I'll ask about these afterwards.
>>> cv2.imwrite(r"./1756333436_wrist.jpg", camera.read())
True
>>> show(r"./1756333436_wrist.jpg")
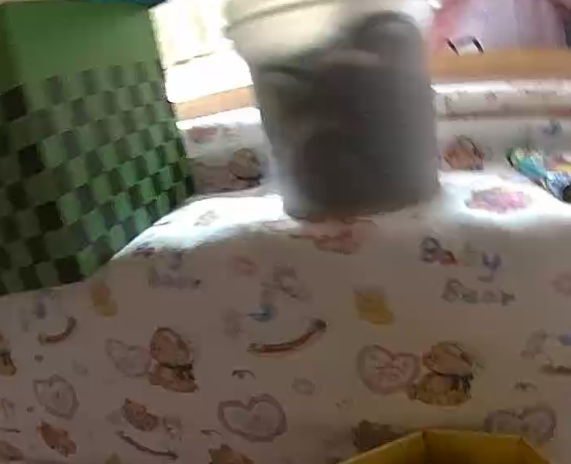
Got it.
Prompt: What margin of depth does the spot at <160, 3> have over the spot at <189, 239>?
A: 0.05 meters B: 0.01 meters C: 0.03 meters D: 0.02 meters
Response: A

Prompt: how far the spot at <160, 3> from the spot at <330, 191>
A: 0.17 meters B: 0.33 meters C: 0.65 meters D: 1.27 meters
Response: A

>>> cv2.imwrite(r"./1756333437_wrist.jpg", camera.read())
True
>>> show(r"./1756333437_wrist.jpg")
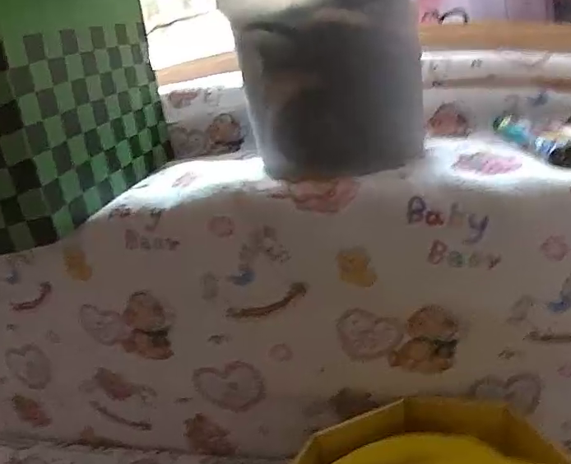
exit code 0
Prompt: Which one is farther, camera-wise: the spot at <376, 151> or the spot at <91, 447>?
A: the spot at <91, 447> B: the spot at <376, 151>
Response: A

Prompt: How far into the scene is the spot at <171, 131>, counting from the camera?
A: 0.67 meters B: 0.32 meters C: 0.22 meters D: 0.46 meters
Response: B

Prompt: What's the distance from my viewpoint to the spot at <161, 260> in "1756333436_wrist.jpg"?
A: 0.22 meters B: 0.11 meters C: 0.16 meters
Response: A

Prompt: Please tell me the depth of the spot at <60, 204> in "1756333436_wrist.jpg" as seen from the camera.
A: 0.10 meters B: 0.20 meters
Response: B

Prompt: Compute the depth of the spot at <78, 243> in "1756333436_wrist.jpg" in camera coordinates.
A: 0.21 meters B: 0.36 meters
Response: A

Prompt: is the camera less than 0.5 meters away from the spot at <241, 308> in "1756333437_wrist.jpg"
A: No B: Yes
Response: B

